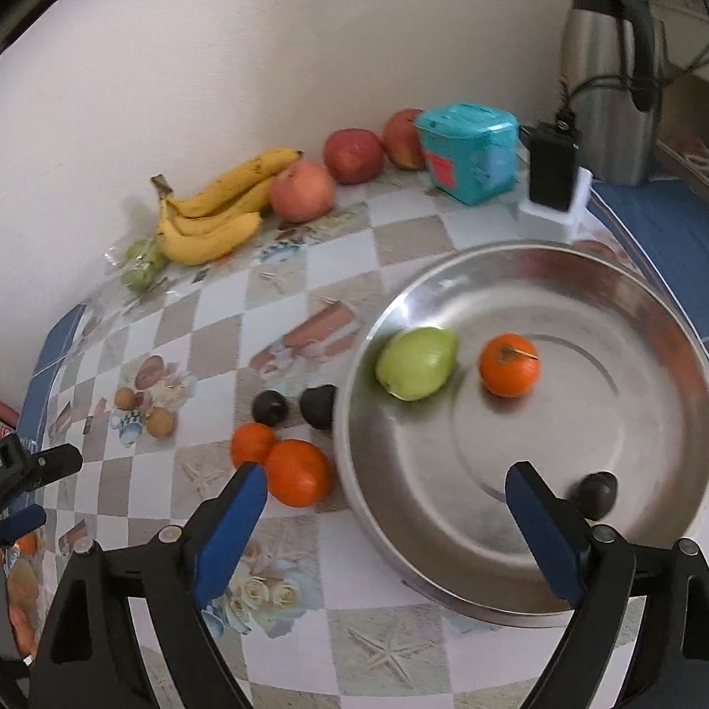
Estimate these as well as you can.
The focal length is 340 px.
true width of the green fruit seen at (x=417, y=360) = 4.1 cm
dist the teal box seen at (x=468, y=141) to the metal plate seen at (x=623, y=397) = 23.6 cm
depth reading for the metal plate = 17.6 cm
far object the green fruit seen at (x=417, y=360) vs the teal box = the teal box
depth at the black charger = 17.6 cm
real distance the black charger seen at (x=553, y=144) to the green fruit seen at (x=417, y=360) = 18.9 cm
